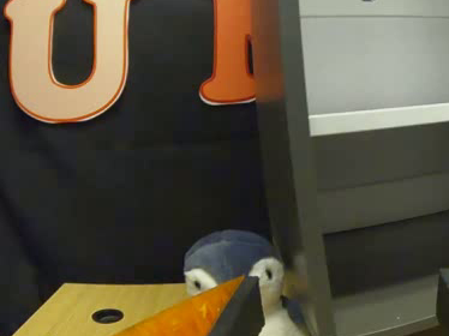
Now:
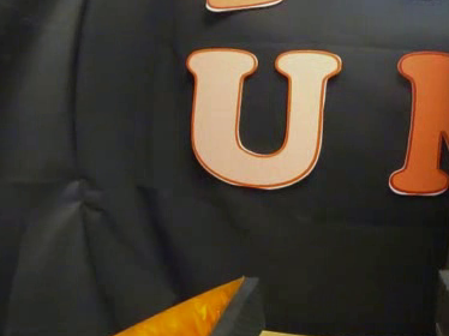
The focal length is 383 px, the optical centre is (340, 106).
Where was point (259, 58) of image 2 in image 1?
out of view
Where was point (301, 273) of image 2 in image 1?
[130, 209]
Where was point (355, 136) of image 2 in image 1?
[160, 52]
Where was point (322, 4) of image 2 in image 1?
out of view
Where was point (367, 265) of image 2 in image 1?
[193, 191]
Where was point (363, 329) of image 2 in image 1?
hidden
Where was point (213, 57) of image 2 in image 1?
out of view
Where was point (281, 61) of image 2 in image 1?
out of view
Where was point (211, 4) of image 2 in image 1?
out of view
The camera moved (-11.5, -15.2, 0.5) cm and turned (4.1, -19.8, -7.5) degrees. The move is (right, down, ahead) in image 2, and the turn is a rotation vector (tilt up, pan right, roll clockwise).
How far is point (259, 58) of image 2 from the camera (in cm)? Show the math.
Same point in image 1: out of view, so can't triangulate
Depth by eye ~ 77.1 cm
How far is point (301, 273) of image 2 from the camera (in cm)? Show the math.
Same point in image 1: (130, 209)
Lens distortion: too large to triangulate
Depth by eye ~ 71.0 cm
